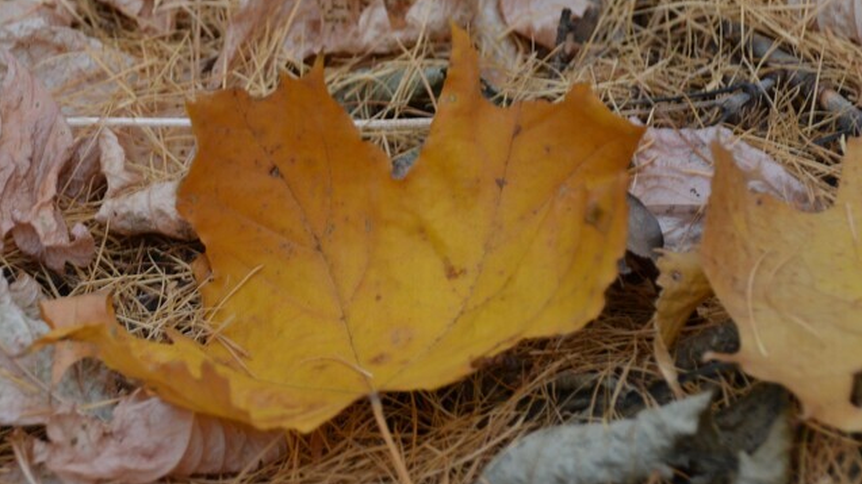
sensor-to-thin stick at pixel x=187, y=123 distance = 15.6in
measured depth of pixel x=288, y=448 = 13.4in
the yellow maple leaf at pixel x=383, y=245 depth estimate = 13.4in
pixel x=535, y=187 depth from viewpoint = 13.0in
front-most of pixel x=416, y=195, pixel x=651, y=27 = Pixel x=416, y=195
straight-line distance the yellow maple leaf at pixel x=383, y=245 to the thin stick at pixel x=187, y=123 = 3.2in
